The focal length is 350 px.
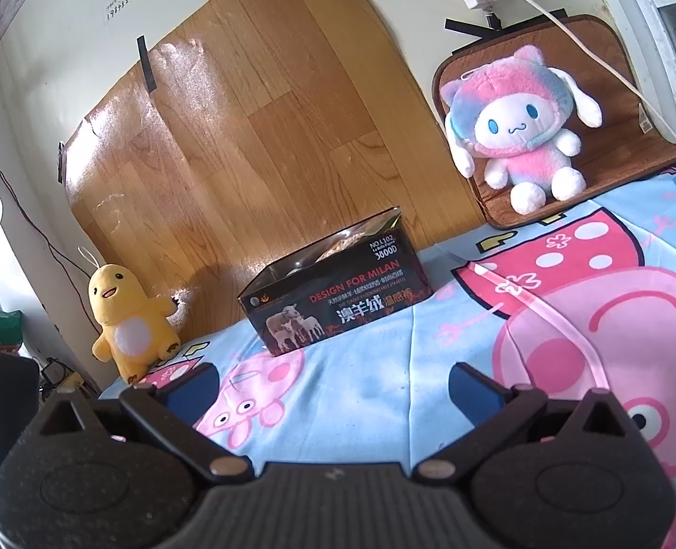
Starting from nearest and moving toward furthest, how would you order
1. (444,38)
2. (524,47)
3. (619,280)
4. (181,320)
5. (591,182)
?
(619,280) → (524,47) → (591,182) → (444,38) → (181,320)

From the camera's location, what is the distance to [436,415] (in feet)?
0.673

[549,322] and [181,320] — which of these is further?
[181,320]

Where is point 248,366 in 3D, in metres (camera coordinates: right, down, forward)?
(-0.107, 0.110, 0.402)

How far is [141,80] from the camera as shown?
501 mm

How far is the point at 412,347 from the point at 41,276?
847mm

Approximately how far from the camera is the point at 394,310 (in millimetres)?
355

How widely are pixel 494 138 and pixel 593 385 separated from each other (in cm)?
31.2

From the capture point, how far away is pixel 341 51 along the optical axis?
448 mm

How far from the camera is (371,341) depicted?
0.327 m

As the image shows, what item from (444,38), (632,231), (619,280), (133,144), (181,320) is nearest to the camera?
(619,280)

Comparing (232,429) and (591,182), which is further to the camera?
(591,182)

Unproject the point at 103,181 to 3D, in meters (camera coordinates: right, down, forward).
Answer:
(-0.488, -0.196, 0.596)

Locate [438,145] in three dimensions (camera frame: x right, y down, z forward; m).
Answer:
(0.152, -0.196, 0.493)

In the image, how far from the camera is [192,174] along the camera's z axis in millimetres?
572

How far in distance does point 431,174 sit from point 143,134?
519mm

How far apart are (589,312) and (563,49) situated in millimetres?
428

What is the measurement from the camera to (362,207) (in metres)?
0.554

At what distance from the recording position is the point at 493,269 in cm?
33.0

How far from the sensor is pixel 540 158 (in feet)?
1.199

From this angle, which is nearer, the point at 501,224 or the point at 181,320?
the point at 501,224

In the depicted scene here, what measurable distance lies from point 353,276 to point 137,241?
532mm

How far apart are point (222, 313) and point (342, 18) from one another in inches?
21.51
